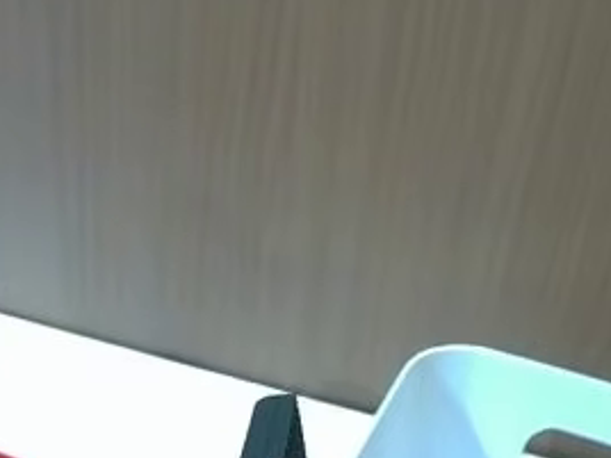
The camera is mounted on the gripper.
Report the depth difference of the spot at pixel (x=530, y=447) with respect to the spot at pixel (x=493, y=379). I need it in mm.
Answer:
The spot at pixel (x=530, y=447) is farther from the camera than the spot at pixel (x=493, y=379) by 112mm.
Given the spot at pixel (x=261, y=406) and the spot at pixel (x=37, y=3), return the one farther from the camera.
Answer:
In terms of distance to the camera, between the spot at pixel (x=261, y=406) and the spot at pixel (x=37, y=3) the larger belongs to the spot at pixel (x=37, y=3).
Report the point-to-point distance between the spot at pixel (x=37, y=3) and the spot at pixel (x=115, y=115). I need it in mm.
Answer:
The straight-line distance between the spot at pixel (x=37, y=3) and the spot at pixel (x=115, y=115) is 70mm.
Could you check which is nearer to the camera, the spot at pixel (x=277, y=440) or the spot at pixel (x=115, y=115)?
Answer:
Depth-wise, of the spot at pixel (x=277, y=440) and the spot at pixel (x=115, y=115), the nearer is the spot at pixel (x=277, y=440).
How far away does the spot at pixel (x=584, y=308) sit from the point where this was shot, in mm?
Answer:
The range from the camera to the spot at pixel (x=584, y=308) is 464mm.
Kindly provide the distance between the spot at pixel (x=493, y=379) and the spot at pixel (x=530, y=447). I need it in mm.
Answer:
The direct distance between the spot at pixel (x=493, y=379) and the spot at pixel (x=530, y=447) works out to 133mm.
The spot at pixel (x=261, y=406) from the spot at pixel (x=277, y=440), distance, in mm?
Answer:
The distance of the spot at pixel (x=261, y=406) from the spot at pixel (x=277, y=440) is about 8mm.
